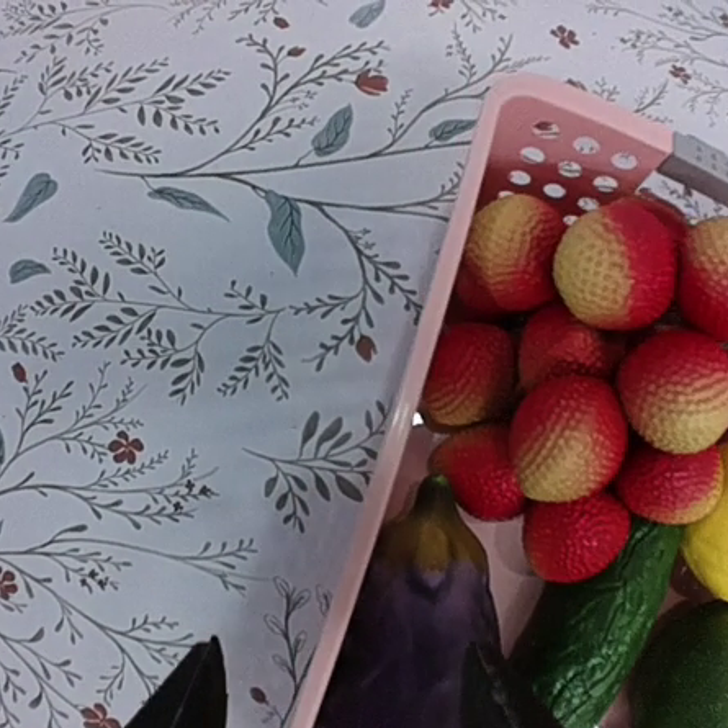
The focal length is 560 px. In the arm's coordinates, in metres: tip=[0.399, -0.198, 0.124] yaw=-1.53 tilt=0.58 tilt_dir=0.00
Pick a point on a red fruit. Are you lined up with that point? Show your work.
Red fruit: at (578, 539)
Spot straight below the gripper: (336, 557)
Error right in the image ≈ 0.078 m
Error up in the image ≈ 0.012 m
Image right, in the arm's axes = (cos(yaw), sin(yaw)) = (cos(-1.53), sin(-1.53)) = (0.041, -0.999)
Image up, in the arm's axes = (-sin(yaw), cos(yaw)) = (0.999, 0.041)
Move = error right * image right + error up * image up = 0.078 * (0.041, -0.999) + 0.012 * (0.999, 0.041) = (0.015, -0.077) m
New position = tip + move = (0.399, -0.198) + (0.015, -0.077) = (0.414, -0.275) m
Distance to move = sqrt(0.015^2 + (-0.077)^2) = 0.078 m
Lined up (within 0.02 m)? 0.078 >= 0.02, so no
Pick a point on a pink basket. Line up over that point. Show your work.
Pink basket: at (552, 143)
Spot straight below the gripper: (336, 557)
Error right in the image ≈ 0.073 m
Error up in the image ≈ 0.143 m
Image right, in the arm's axes = (cos(yaw), sin(yaw)) = (cos(-1.53), sin(-1.53)) = (0.041, -0.999)
Image up, in the arm's axes = (-sin(yaw), cos(yaw)) = (0.999, 0.041)
Move = error right * image right + error up * image up = 0.073 * (0.041, -0.999) + 0.143 * (0.999, 0.041) = (0.146, -0.067) m
New position = tip + move = (0.399, -0.198) + (0.146, -0.067) = (0.545, -0.265) m
Distance to move = sqrt(0.146^2 + (-0.067)^2) = 0.161 m
Already lined up (within 0.02 m)? 0.161 >= 0.02, so no
